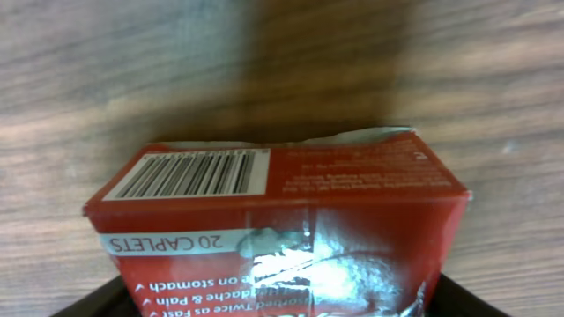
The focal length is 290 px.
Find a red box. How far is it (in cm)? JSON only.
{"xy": [300, 232], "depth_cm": 5.7}
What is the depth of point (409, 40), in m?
0.065
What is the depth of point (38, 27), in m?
0.064
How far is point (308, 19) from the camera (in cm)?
6.3
